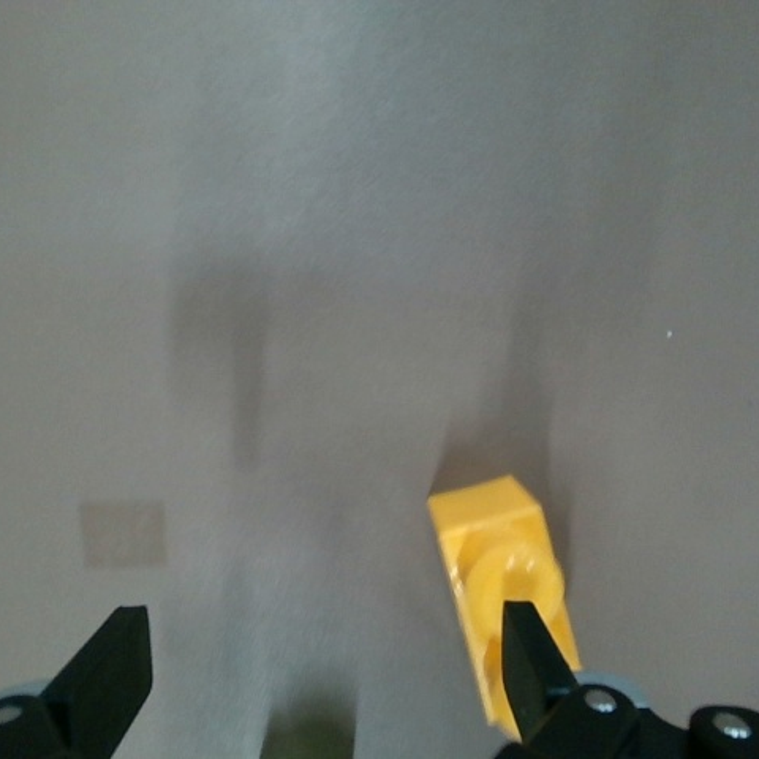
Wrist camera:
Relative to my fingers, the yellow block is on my right.
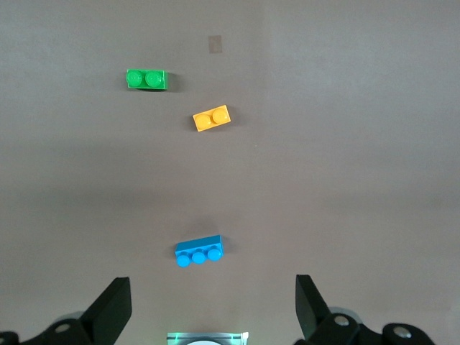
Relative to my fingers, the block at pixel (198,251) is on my left.
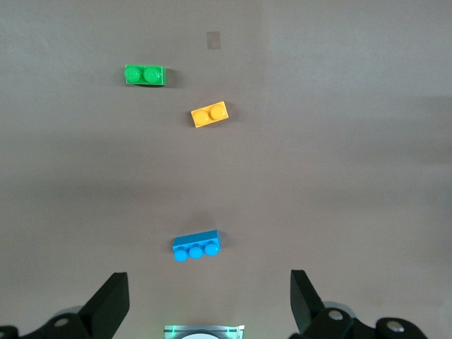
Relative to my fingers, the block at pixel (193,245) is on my left.
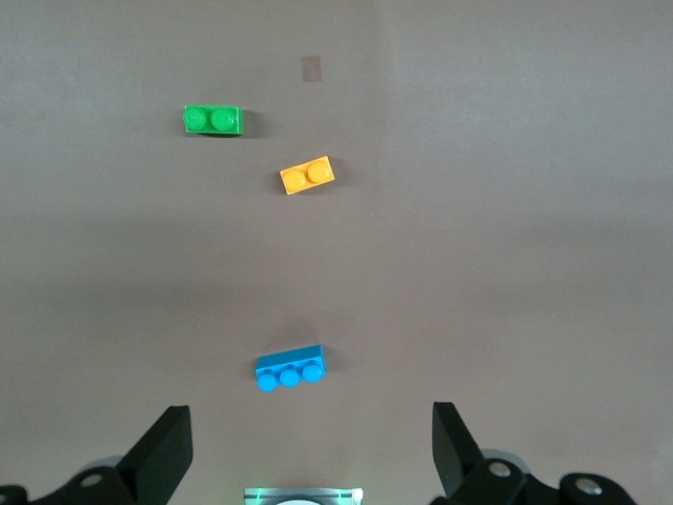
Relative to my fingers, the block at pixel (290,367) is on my left.
